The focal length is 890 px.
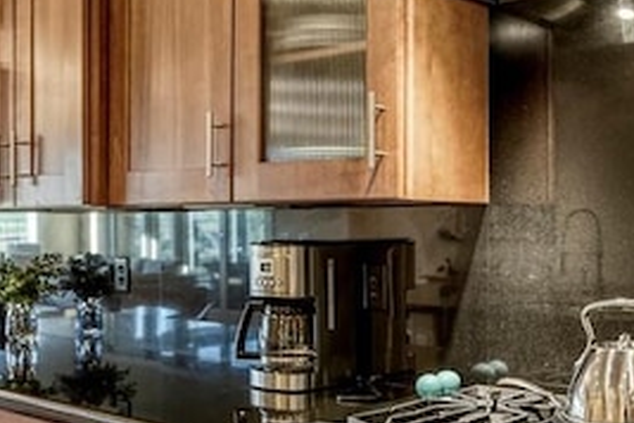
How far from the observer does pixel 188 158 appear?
2.22 meters

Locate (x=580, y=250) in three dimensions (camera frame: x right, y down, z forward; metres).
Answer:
(0.57, 0.08, 1.86)

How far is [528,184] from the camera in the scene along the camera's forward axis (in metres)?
1.95

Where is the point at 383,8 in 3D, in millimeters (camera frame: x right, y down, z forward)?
(138, -408, 1819)

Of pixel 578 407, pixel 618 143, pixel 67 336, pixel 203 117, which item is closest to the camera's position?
pixel 578 407

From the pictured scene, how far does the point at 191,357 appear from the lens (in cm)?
255

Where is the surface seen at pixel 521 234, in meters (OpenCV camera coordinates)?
(0.46, 0.05, 1.97)

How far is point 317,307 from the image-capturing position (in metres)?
2.05

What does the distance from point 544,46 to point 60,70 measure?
1.34m

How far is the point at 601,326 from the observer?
5.96 ft

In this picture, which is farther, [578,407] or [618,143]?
[618,143]

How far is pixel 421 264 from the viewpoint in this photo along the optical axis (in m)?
2.15

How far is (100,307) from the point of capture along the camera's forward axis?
298cm

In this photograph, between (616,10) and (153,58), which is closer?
(616,10)

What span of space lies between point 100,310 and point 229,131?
43.3 inches

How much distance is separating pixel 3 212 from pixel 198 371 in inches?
55.9

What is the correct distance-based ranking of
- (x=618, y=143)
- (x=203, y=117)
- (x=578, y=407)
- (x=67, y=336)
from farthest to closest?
(x=67, y=336) → (x=203, y=117) → (x=618, y=143) → (x=578, y=407)

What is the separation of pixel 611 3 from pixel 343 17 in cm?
57

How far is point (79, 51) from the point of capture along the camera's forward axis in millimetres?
2499

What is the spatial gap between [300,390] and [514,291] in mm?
527

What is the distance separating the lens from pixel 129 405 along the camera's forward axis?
6.49 ft

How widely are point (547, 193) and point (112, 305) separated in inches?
63.8
